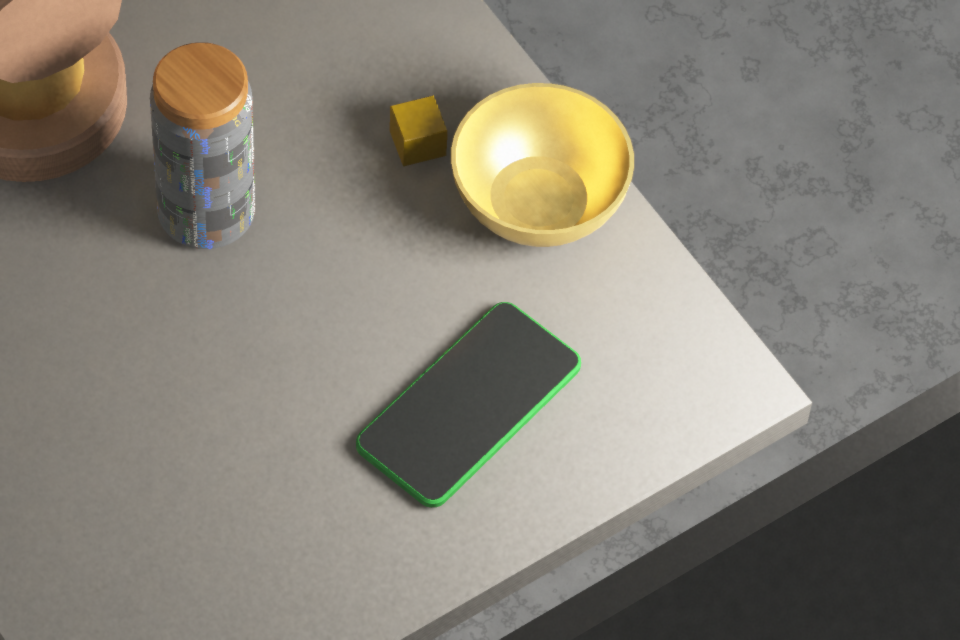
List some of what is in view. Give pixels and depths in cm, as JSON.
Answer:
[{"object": "phone", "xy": [468, 404], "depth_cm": 222.0}, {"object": "block", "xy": [418, 130], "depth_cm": 230.3}]

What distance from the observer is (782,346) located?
3.212 m

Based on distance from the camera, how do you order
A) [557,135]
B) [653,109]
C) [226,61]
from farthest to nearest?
[653,109], [557,135], [226,61]

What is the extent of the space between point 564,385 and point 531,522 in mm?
101

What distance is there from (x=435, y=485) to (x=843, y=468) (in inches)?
16.13

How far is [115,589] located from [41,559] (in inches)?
1.99

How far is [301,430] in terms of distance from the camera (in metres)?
2.214

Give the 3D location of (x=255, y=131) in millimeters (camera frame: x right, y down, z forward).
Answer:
(-149, -125, 2334)

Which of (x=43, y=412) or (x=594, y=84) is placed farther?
(x=594, y=84)

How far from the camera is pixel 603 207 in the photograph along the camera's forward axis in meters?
2.292

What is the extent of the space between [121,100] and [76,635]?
0.380m

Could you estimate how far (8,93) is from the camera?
2264 mm

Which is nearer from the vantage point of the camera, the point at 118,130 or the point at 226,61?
the point at 226,61

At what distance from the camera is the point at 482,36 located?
93.83 inches

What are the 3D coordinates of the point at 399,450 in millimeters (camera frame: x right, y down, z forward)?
(-51, 82, 2200)

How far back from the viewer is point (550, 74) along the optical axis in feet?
11.037

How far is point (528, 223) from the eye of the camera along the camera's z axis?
2.299m

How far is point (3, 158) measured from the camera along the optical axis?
227.9cm
